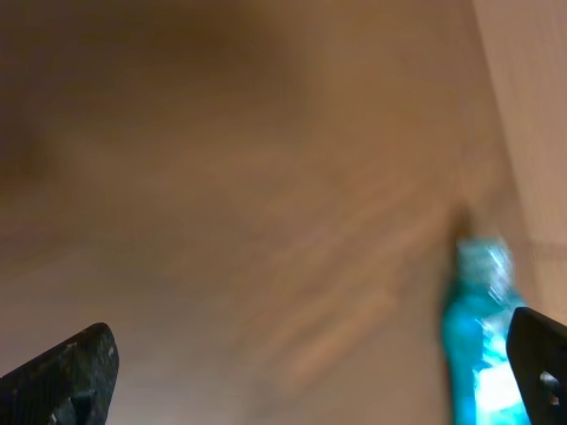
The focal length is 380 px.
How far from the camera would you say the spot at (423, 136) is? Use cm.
25.6
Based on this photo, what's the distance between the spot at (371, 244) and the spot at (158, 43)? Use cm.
15.4
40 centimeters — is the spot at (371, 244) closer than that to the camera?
Yep
